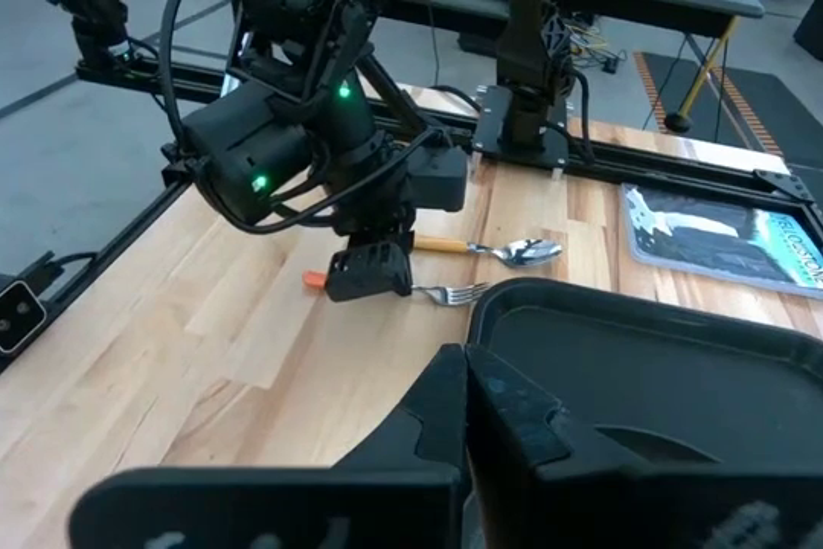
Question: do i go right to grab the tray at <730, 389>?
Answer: yes

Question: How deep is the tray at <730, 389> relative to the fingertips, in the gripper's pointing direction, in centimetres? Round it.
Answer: The tray at <730, 389> is 28 cm ahead.

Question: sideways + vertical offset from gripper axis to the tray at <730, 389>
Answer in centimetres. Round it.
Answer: It's 27 cm right and 19 cm down in the gripper's frame.

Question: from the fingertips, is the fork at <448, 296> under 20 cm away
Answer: no

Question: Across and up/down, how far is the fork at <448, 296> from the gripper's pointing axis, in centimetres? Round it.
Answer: In the gripper's frame, pointing the fingers straight at the fork at <448, 296> calls for a shift of 2 cm right and 13 cm down.

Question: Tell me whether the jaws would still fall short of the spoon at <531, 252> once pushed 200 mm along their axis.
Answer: yes

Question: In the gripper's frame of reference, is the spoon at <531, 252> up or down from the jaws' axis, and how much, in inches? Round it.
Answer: It's 4 in down in the gripper's frame.

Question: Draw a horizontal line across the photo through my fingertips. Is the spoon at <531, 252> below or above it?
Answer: The spoon at <531, 252> appears above the fingertips in the photo.

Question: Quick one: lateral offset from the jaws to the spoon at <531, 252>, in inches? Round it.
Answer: 4 in right, roughly.

